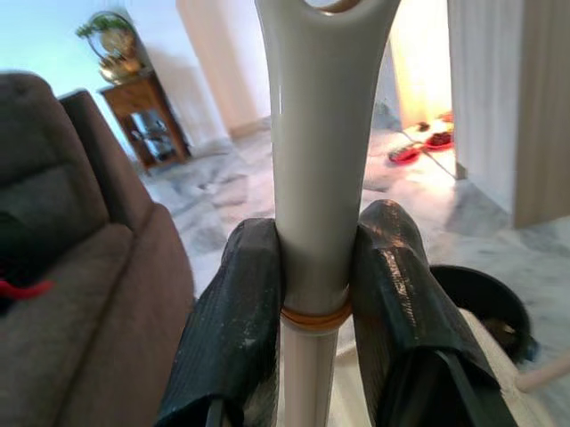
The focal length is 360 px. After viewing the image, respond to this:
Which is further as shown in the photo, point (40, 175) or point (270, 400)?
point (40, 175)

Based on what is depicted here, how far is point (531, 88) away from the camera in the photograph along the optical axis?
0.95 meters

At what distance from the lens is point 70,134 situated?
86.5 cm

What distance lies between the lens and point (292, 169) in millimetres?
76

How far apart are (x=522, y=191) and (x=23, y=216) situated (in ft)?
4.46

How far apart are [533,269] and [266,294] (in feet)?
4.04

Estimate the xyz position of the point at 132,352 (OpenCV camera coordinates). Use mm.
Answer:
(-364, 328, 849)

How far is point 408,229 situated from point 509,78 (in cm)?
111.4

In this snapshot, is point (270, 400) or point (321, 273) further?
point (321, 273)

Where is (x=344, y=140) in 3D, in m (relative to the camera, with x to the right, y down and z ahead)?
(0.011, -0.014, 0.072)

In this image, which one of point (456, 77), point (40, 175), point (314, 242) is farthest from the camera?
point (456, 77)

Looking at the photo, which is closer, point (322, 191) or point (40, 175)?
point (322, 191)

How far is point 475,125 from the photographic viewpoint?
126.5cm

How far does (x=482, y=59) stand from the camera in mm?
1098

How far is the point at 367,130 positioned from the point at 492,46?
3.904 ft

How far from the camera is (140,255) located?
95.2 cm

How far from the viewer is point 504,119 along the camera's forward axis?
1.07 meters

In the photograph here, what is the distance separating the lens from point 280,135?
7.6 cm

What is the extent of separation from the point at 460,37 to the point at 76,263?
4.289ft

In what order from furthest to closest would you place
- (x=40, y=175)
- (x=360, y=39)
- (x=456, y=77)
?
1. (x=456, y=77)
2. (x=40, y=175)
3. (x=360, y=39)

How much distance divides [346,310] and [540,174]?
1.27 meters

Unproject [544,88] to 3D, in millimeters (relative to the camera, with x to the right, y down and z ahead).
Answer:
(675, -328, 953)

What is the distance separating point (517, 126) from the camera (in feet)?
3.33
